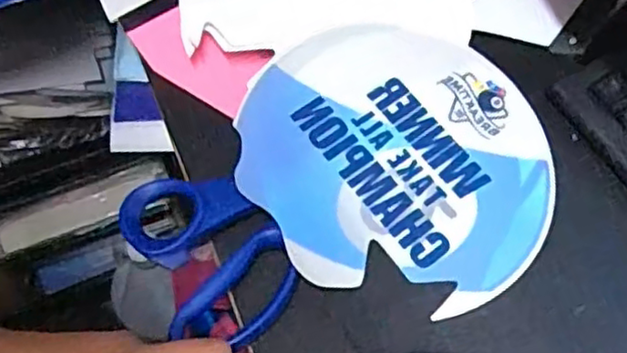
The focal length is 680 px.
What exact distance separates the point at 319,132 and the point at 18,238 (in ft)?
2.120

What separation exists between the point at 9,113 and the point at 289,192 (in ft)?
1.260

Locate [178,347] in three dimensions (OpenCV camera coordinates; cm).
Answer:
(-6.0, 7.5, 29.5)

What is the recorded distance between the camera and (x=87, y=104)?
2.158ft

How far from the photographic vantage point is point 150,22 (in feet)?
1.426

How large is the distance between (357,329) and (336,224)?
2.19 inches

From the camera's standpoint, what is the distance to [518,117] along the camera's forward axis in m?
0.398

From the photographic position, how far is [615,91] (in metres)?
0.391

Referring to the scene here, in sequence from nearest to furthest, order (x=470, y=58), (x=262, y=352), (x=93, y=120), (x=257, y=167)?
(x=262, y=352)
(x=257, y=167)
(x=470, y=58)
(x=93, y=120)

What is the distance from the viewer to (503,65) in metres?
0.415

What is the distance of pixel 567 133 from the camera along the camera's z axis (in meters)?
0.392

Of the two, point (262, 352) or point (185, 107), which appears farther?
point (185, 107)

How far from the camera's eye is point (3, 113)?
0.624 meters

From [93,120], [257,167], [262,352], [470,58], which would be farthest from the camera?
[93,120]

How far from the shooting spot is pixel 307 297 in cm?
34.9

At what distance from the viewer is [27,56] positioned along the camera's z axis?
0.642 metres

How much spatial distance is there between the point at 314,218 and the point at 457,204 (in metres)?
0.079

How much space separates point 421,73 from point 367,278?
12.9 cm

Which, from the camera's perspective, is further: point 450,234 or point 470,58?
point 470,58

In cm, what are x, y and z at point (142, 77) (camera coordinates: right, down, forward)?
(-14.7, -8.4, 57.7)

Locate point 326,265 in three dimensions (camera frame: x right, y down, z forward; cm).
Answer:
(0.6, 4.6, 34.6)

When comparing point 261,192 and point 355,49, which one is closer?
point 261,192

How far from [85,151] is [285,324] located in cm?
48.2
